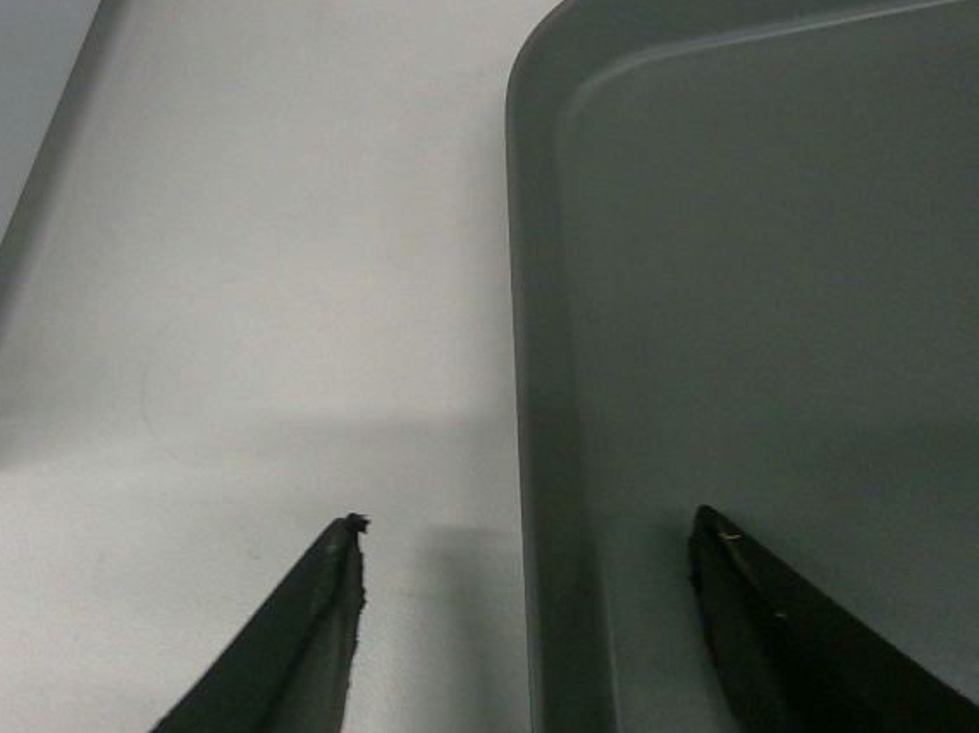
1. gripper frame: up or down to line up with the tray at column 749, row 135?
up
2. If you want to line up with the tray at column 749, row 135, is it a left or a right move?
right
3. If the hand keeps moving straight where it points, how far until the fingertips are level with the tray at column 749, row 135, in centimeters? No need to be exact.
7
